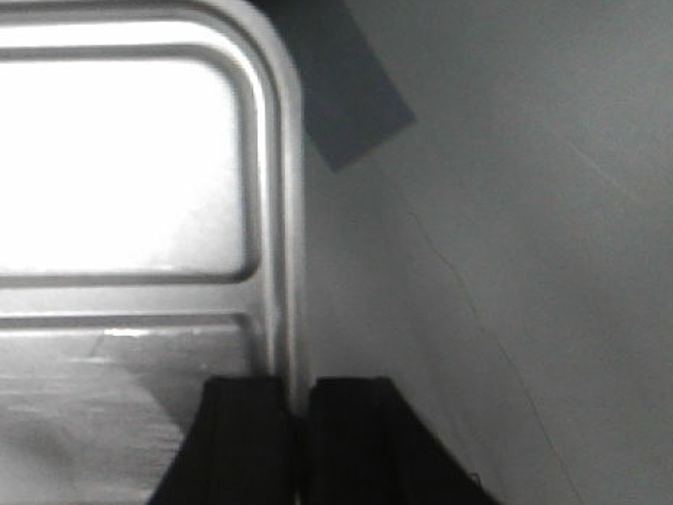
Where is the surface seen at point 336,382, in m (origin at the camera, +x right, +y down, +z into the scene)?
(0.000, 0.019, 0.106)

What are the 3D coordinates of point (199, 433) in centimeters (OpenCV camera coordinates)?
(-1.8, 2.4, 9.4)

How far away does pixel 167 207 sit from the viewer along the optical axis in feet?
0.371

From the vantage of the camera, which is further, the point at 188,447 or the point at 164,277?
the point at 164,277

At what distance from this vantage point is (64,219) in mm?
113

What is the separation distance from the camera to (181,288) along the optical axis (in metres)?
0.117

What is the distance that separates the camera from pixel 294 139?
10.8 cm

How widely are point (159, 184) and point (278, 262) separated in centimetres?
2.3

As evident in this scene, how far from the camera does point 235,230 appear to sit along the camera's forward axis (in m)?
0.114

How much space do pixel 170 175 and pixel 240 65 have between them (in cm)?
2.1

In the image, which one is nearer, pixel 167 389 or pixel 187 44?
pixel 187 44

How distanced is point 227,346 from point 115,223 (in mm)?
28

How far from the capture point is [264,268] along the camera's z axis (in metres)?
0.114

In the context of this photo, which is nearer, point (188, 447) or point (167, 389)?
point (188, 447)

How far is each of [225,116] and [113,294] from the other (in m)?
0.035

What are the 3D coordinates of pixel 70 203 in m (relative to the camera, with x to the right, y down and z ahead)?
(-0.043, -0.008, 0.112)

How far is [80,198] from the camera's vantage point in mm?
112

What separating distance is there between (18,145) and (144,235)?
24 millimetres

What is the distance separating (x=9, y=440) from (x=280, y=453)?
69 millimetres

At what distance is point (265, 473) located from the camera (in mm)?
86

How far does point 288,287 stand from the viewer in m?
0.113
